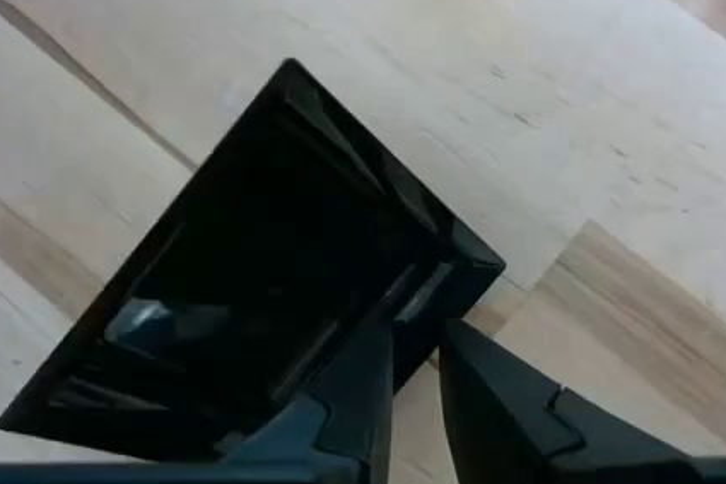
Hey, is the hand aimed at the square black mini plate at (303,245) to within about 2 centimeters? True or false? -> False.
